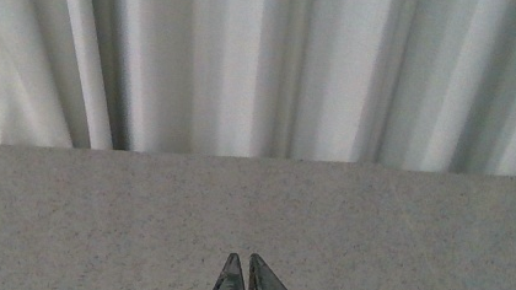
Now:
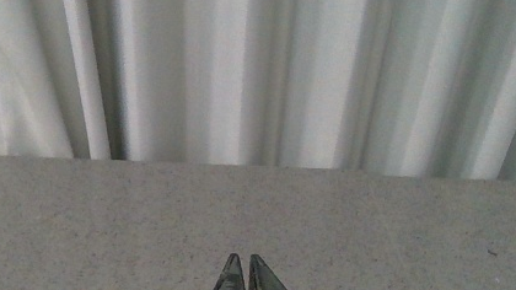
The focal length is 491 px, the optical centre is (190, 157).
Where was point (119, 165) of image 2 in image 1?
[122, 156]
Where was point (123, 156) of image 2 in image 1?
[126, 146]
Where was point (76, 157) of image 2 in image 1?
[76, 147]
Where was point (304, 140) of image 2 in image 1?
[319, 132]
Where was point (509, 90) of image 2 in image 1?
out of view
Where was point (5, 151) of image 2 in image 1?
out of view
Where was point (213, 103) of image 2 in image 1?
[223, 91]
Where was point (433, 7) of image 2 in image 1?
out of view
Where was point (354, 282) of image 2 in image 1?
[379, 289]
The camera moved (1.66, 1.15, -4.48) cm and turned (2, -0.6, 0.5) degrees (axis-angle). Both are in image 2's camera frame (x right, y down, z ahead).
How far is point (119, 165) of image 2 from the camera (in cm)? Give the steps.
Match in image 1: (122, 156)
Lens distortion: small
With the camera's turn undone = (122, 156) rotated by (-2, 0.6, -0.5) degrees = (127, 174)
Disparity in y = 174 - 165 = 9 px, too small to triangulate
Depth ~ 68.1 cm
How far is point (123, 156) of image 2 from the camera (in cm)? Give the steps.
Match in image 1: (126, 146)
Lens distortion: small
With the camera's turn undone = (126, 146) rotated by (-2, 0.6, -0.5) degrees = (131, 164)
Disparity in x = 131 - 123 = 8 px, too small to triangulate
Depth ~ 72.7 cm
